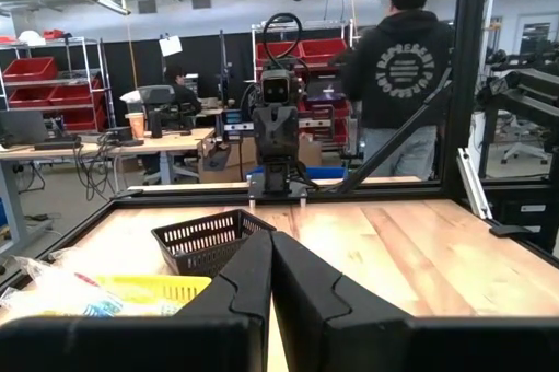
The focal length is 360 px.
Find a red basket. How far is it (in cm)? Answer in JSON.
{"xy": [28, 69], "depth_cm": 383.8}
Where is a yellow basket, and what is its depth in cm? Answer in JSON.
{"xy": [142, 288], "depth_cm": 39.1}
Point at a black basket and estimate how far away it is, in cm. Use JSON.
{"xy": [196, 240], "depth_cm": 56.0}
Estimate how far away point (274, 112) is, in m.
0.56
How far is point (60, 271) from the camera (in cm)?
38.3
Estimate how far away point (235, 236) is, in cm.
58.8
